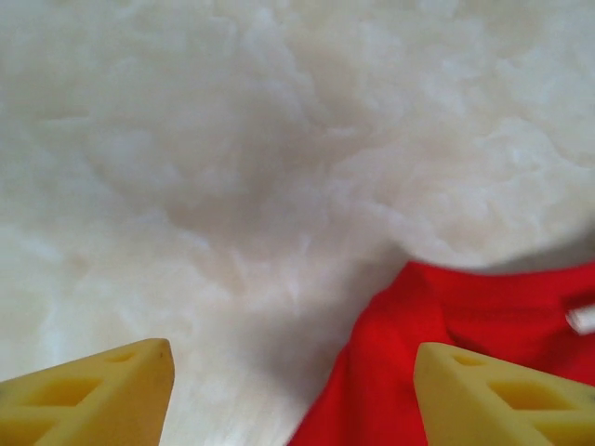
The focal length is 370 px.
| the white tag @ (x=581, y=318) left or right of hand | right |
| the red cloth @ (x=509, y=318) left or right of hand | right |
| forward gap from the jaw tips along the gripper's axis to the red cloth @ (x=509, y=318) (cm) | 5.7 |
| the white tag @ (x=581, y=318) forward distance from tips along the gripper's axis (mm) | 56 |
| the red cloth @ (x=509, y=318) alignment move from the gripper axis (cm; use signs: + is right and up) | (9.4, -3.4) |
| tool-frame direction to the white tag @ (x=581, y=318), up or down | down |
